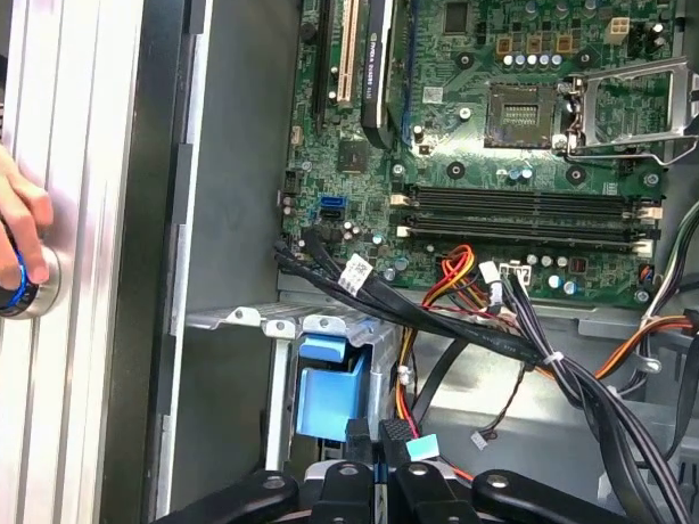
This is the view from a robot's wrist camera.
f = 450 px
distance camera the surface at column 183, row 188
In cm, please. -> 17.8
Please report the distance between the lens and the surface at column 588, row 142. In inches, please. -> 11.1
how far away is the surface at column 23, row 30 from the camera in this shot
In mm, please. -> 410
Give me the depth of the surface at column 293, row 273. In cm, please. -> 33.2
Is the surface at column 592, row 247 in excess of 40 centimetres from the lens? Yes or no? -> No
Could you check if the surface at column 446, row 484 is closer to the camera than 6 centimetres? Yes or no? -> No
